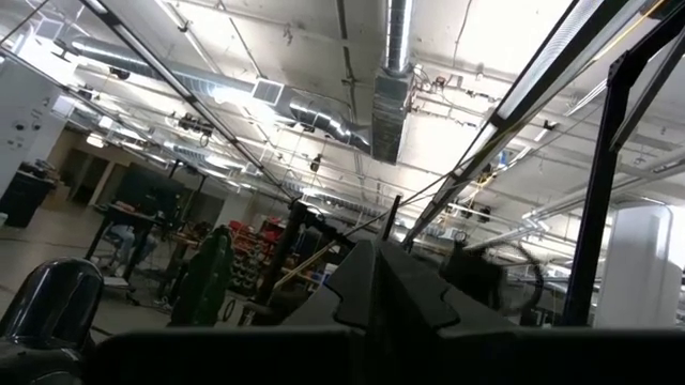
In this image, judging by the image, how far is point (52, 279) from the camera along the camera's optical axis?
256 millimetres

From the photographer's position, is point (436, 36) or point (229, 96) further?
point (229, 96)

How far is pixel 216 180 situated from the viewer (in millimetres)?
4811

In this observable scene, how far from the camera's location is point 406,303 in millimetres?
73

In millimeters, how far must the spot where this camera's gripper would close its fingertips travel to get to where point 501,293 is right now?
270

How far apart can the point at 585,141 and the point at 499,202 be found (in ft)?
5.175

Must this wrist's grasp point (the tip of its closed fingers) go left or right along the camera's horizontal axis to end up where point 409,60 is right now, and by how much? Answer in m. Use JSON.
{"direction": "right", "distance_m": 0.449}

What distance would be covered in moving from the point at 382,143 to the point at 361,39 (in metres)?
1.059

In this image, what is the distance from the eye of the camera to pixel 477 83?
262.3 cm

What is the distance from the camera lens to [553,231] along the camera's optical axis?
3.985 m

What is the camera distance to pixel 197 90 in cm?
362.3

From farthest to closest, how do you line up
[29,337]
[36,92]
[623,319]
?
1. [36,92]
2. [623,319]
3. [29,337]

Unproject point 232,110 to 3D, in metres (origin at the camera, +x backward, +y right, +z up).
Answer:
(-4.342, -1.416, 1.079)

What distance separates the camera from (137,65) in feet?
11.881

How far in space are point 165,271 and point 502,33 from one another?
4197 mm

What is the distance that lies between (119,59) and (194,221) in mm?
2040

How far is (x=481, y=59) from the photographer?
2416mm

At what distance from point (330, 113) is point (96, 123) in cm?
354.2

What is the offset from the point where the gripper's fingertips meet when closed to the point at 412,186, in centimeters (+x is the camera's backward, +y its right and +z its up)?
(-449.7, 87.4, 15.3)

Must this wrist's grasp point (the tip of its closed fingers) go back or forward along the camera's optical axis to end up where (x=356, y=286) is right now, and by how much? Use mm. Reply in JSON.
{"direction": "back", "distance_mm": 36}

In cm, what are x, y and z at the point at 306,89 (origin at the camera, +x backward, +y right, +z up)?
(-348.7, -39.3, 108.0)

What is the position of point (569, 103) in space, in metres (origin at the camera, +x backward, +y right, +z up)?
(-2.500, 1.629, 0.680)

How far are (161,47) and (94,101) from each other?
1.905 metres

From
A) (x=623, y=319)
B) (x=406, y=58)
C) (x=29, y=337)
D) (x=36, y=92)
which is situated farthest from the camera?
(x=36, y=92)

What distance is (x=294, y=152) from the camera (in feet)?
15.795

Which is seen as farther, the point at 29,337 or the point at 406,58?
the point at 406,58
